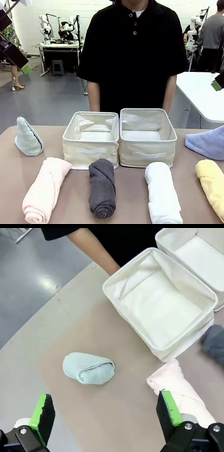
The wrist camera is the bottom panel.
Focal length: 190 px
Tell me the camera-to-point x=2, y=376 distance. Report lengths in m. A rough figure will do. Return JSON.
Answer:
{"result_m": 2.0}
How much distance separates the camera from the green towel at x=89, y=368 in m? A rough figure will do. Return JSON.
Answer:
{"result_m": 0.5}
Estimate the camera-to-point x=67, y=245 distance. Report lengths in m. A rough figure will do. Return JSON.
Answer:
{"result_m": 2.2}
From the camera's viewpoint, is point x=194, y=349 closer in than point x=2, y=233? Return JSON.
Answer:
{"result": true}
